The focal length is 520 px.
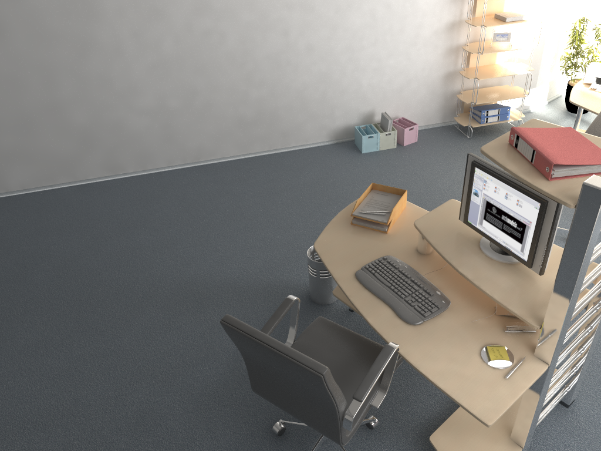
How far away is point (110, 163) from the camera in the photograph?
5139 millimetres

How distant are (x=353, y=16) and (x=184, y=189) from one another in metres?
2.28

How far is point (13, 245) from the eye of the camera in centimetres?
436

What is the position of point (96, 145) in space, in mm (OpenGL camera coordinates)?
(-1964, 766, -5013)

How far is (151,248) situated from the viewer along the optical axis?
420 cm

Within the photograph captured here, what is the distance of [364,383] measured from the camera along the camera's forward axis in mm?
2096

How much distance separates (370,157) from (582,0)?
2.94 meters

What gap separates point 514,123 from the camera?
5664 mm

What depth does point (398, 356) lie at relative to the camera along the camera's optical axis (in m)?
2.46

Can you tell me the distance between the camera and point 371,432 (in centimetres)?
274

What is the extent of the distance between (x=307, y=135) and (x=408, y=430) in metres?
3.42

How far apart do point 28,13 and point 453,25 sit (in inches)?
152

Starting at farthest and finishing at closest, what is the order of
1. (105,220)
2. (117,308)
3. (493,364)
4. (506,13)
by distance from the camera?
1. (506,13)
2. (105,220)
3. (117,308)
4. (493,364)

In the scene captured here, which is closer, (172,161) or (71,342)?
(71,342)

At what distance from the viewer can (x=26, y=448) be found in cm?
279

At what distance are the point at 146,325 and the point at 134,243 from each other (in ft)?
3.27

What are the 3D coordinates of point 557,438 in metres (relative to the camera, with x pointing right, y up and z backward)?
(1.30, -1.08, -2.64)

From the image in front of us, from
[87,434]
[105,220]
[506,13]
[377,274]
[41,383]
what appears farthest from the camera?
[506,13]

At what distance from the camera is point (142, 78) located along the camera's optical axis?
476cm

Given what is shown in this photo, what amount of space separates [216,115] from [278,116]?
618 mm

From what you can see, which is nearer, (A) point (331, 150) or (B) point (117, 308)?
(B) point (117, 308)

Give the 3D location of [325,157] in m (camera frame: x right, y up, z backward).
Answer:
(0.25, 0.70, -5.30)

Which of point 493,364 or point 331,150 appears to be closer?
point 493,364
